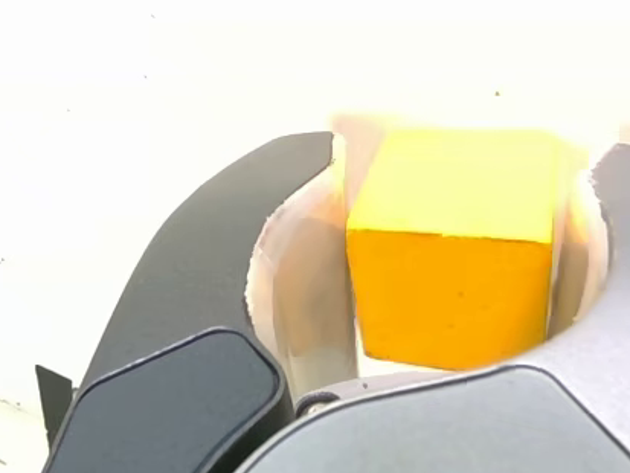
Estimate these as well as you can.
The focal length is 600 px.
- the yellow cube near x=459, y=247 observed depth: 0.105 m
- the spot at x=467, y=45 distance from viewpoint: 0.128 m
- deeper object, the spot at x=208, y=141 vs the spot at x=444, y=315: the spot at x=208, y=141
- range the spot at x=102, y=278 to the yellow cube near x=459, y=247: 0.165 m
